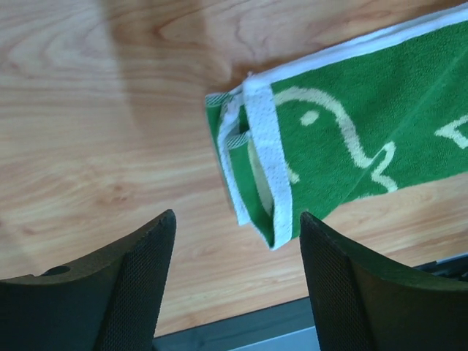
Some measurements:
the green towel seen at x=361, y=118 less than 0.069 meters from the end effector fingertips
(Y/N)
N.
